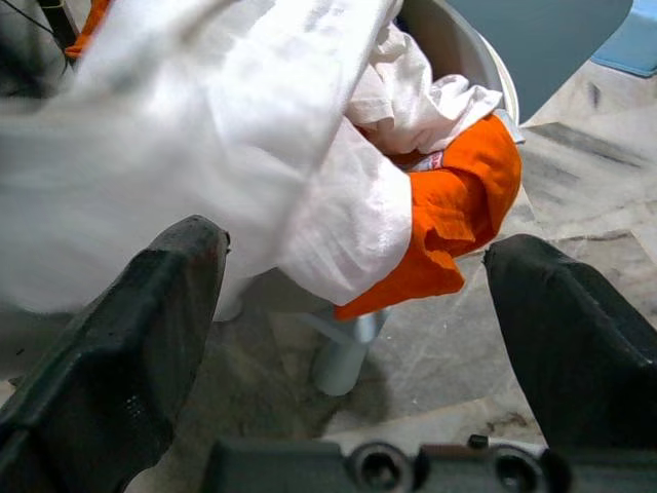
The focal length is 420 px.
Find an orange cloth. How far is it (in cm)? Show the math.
Location: (464, 199)
Edges: (400, 301), (498, 120)
Apparent size = √((498 - 400)² + (301 - 120)²) = 206 px
Real size ≈ 15.0 cm
Depth = focal length · real size / apparent size = 420 · 15.0 / 206 = 30.6 cm
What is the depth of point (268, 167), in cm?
23.5
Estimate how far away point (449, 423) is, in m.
0.770
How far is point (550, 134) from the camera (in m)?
1.182
